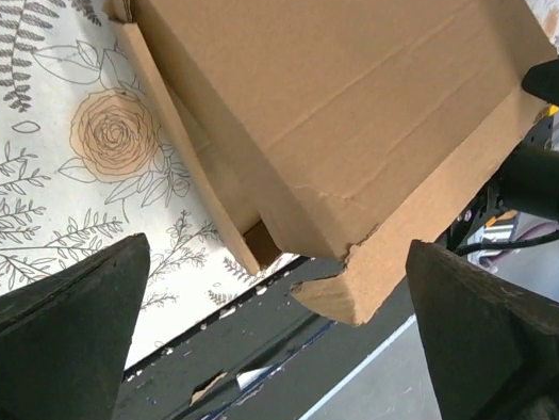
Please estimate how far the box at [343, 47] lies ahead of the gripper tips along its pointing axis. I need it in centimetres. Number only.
8.8
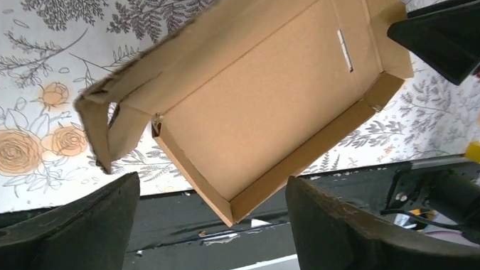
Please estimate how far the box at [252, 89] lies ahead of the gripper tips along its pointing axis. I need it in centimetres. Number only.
14.6
